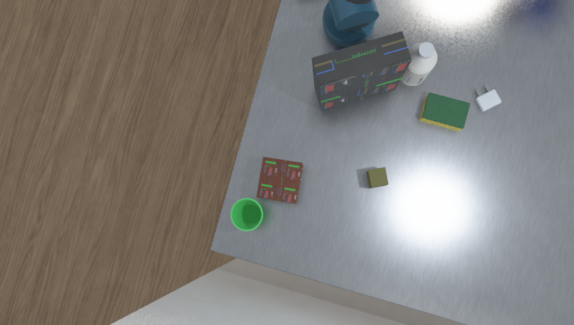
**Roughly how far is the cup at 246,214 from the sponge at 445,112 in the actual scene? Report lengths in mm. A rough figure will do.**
491

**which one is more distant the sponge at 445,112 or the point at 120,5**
point at 120,5

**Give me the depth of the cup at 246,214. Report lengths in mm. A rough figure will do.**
1061

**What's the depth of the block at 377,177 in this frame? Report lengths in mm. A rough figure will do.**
998

